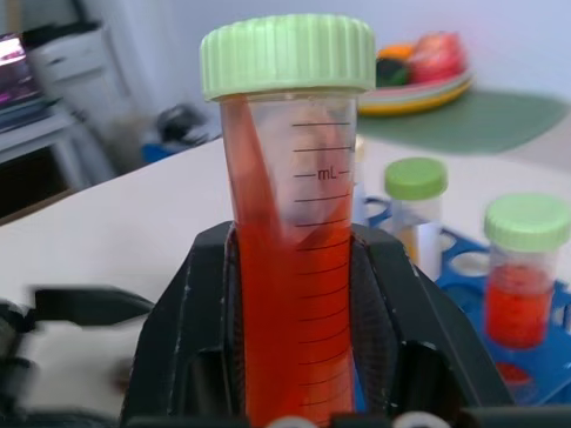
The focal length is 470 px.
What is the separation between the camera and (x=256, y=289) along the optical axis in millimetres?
93

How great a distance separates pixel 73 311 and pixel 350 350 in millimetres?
195

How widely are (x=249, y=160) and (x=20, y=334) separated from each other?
0.199 meters

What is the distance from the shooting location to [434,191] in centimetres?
24.9

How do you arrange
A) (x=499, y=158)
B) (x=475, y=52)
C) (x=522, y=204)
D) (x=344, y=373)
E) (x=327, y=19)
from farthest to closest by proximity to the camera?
(x=475, y=52) → (x=499, y=158) → (x=522, y=204) → (x=344, y=373) → (x=327, y=19)

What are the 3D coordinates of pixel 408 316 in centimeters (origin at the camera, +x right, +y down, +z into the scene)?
(1.8, 1.5, 6.9)

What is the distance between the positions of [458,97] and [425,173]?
50.7 cm

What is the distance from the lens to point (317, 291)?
92 mm

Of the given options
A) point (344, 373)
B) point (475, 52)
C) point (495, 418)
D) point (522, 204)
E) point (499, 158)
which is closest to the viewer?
point (495, 418)

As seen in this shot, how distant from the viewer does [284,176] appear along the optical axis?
86mm

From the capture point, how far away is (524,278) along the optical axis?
0.209 meters

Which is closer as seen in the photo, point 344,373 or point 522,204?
point 344,373

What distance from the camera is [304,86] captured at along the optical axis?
7.9 cm

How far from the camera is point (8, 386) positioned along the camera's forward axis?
200 mm

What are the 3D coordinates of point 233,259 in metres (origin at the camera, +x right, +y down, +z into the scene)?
(-0.009, 0.008, 0.084)

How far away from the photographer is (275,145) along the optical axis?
8.4 centimetres

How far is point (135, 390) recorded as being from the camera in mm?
62

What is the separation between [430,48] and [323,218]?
663mm

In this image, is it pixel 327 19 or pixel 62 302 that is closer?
pixel 327 19

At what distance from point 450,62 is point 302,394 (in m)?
0.675

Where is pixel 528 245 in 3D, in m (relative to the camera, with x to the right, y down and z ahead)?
(0.096, 0.013, 0.194)

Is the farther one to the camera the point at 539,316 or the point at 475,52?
the point at 475,52

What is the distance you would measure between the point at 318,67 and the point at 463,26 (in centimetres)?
67.4
